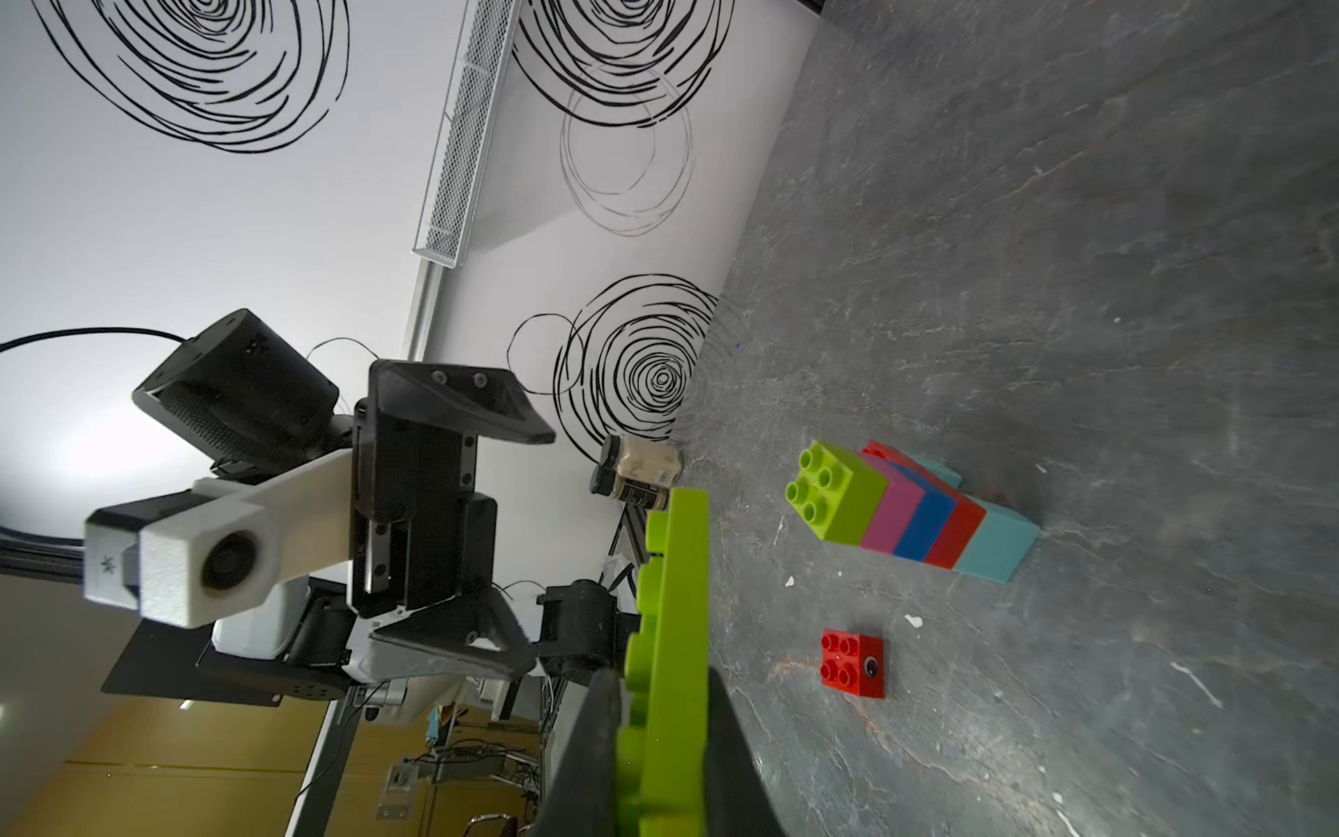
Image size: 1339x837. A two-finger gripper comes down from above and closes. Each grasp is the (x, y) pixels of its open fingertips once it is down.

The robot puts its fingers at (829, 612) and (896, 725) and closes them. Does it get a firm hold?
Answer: Yes

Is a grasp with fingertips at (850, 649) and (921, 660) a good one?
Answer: No

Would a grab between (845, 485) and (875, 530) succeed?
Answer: No

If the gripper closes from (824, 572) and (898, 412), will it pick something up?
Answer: Yes

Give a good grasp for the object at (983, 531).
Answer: [[835, 552], [895, 441]]

